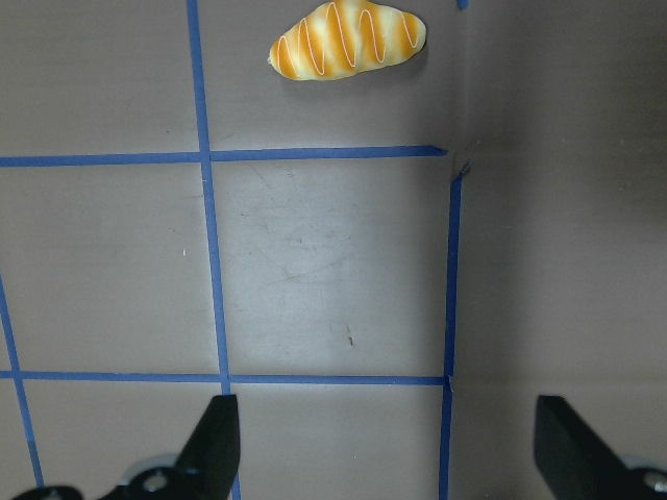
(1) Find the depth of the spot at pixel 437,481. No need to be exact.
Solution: Depth: 55 cm.
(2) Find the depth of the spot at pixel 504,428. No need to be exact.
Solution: Depth: 52 cm.
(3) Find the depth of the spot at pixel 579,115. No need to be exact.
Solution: Depth: 44 cm.
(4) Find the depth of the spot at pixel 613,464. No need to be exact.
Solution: Depth: 11 cm.
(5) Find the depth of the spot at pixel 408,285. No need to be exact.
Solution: Depth: 49 cm.
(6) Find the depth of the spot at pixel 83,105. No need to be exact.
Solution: Depth: 46 cm.
